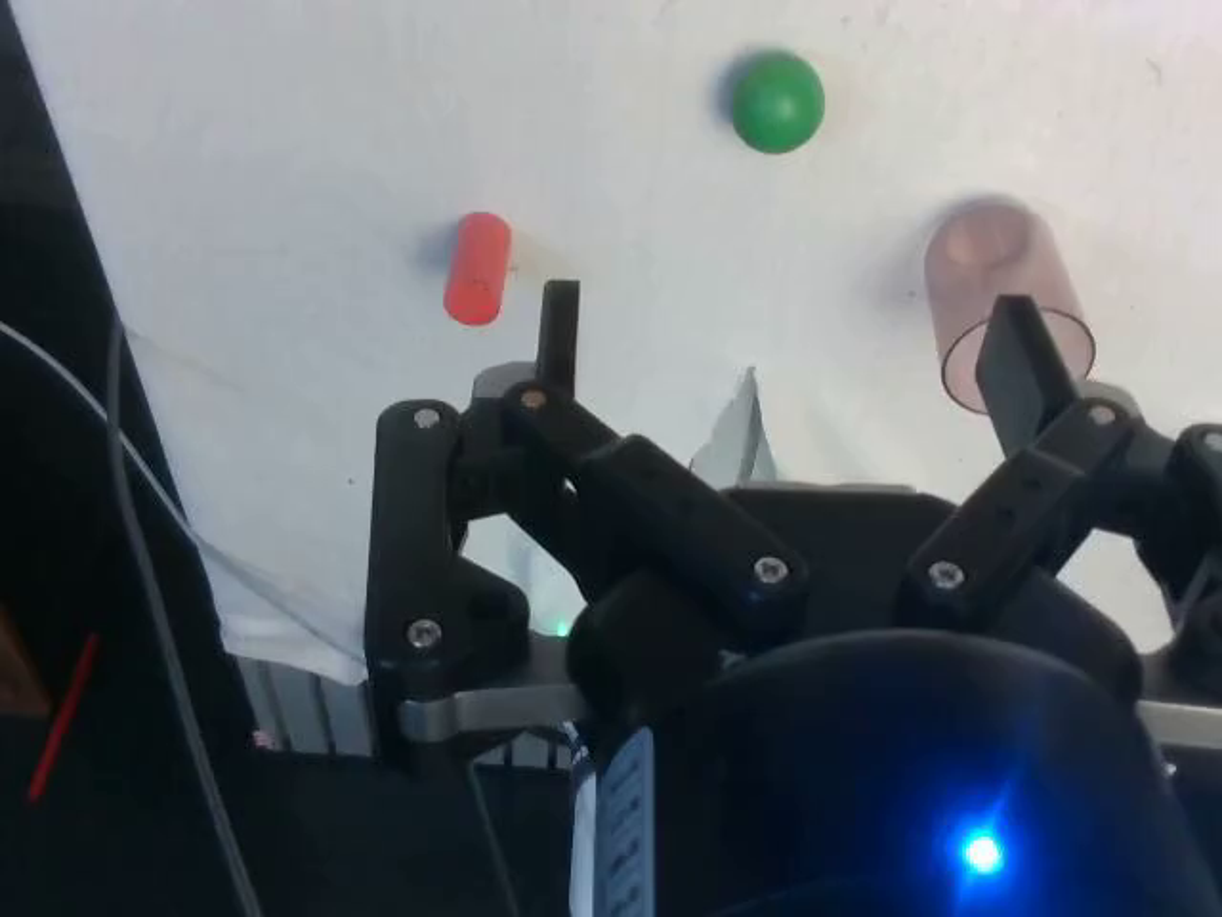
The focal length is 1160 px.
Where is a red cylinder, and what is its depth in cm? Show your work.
Location: (478, 268)
Opposite edges: (449, 264), (507, 275)
Size in pixels = sqrt((507 - 449)^2 + (275 - 264)^2) = 59 px
Real size: about 3.0 cm
Distance = focal length * real size / size in pixels = 1160 * 3.0 / 59 = 59.0 cm
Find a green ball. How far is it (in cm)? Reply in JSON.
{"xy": [778, 100], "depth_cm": 51.8}
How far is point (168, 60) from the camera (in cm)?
55.9
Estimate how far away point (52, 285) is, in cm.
151.5
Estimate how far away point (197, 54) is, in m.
0.556
